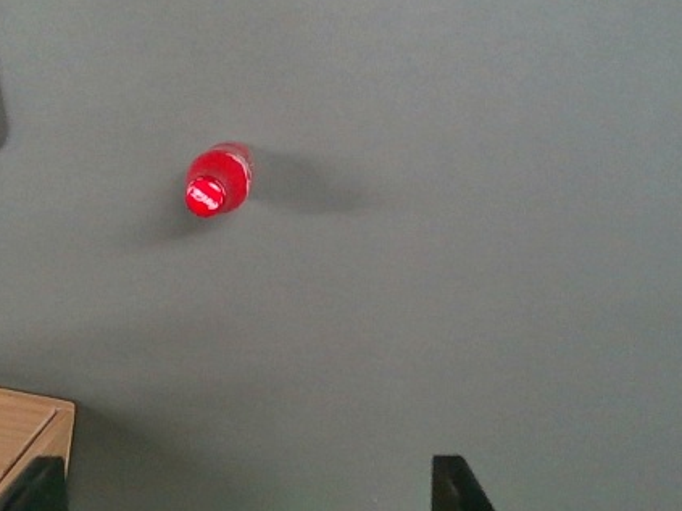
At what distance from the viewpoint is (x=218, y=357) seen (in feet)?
2.084

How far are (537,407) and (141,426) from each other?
0.425 meters

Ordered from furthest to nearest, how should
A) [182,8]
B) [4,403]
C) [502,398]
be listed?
[502,398]
[4,403]
[182,8]

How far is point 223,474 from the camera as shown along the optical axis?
0.669 m

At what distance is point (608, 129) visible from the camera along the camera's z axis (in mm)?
617

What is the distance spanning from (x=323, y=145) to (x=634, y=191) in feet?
1.014

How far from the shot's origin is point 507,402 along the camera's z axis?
2.233 feet

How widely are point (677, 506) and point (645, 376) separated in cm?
17.1

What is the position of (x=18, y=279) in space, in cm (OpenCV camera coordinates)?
(-32.3, 2.4, 59.4)

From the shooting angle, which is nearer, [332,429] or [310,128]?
[310,128]

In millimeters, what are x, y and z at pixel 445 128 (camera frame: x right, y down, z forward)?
(98, -121, 601)

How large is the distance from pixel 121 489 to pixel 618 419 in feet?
1.791

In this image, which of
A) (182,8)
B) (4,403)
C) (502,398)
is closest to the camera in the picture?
(182,8)

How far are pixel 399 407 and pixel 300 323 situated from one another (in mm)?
142

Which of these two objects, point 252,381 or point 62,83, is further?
point 252,381

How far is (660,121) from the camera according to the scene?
2.033ft

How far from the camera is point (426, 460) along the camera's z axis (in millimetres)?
688

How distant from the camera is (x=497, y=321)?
656 millimetres

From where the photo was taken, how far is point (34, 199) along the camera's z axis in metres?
0.576

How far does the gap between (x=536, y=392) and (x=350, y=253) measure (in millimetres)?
253

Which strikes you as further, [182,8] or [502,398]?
[502,398]

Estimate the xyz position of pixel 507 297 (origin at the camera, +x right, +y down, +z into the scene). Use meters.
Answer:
(0.167, 0.043, 0.651)

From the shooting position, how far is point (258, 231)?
607 mm
